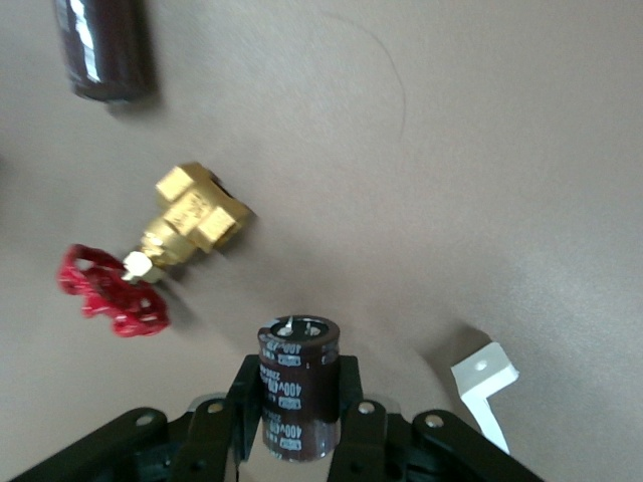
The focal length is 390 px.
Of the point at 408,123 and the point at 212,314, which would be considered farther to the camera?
the point at 212,314

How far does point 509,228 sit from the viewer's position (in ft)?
0.573

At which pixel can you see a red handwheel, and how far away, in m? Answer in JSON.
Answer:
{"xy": [109, 297], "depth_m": 0.153}

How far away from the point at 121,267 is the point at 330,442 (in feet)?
0.396

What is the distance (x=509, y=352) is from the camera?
0.183 metres

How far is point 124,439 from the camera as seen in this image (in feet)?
0.332

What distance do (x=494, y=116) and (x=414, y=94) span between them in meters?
0.036

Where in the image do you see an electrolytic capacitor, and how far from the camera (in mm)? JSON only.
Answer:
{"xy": [297, 385], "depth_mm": 130}

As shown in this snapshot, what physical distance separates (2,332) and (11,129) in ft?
0.358

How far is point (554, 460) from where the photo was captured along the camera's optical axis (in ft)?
0.618

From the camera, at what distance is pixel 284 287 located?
19.0 cm

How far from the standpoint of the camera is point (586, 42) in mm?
160

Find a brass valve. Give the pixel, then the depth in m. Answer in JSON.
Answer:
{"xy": [192, 223], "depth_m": 0.165}

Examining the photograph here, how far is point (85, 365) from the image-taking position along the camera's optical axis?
20.9cm

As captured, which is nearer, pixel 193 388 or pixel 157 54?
pixel 157 54

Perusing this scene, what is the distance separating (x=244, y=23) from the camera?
17.4 centimetres

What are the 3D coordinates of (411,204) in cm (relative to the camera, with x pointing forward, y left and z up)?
(17.8, -3.9, 1.9)

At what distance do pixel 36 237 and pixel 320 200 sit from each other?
150mm

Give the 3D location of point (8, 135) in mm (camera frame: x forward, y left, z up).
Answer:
(193, 158, 55)

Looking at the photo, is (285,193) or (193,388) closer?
(285,193)
